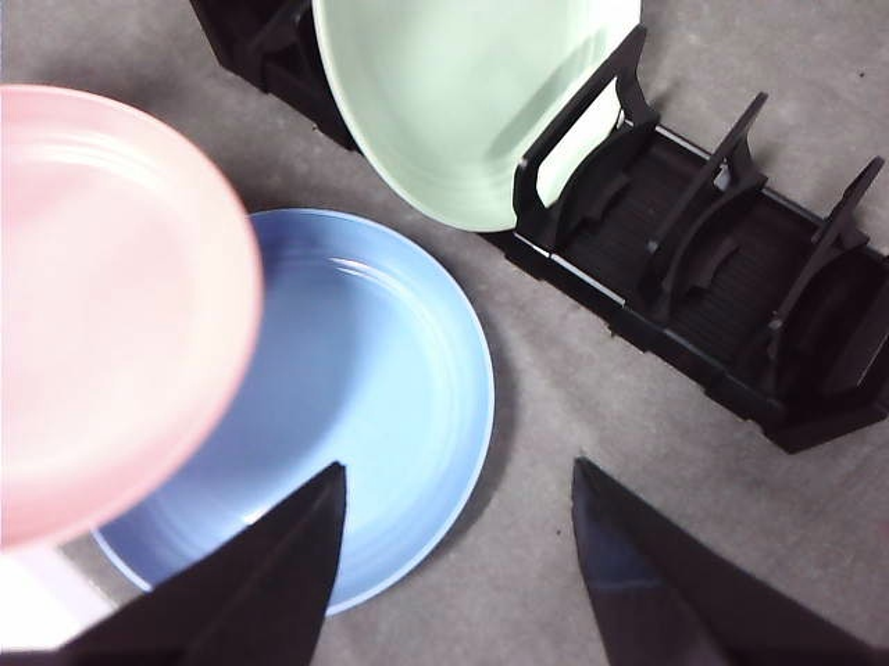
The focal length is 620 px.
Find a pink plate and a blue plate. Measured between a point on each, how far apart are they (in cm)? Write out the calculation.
Pink plate: at (134, 276), depth ≈ 29.4 cm
Blue plate: at (371, 378), depth ≈ 31.9 cm
Difference across the image ≈ 11.8 cm
Depth difference = 31.9 - 29.4 = 2.5 cm
Distance = sqrt(difference across the image^2 + depth difference^2) = sqrt(11.8^2 + 2.5^2) = 12.1 cm
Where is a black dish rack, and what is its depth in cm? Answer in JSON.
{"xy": [757, 294], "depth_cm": 33.4}
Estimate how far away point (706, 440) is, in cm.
31.2
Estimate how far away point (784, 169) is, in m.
0.365
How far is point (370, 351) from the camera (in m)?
0.324
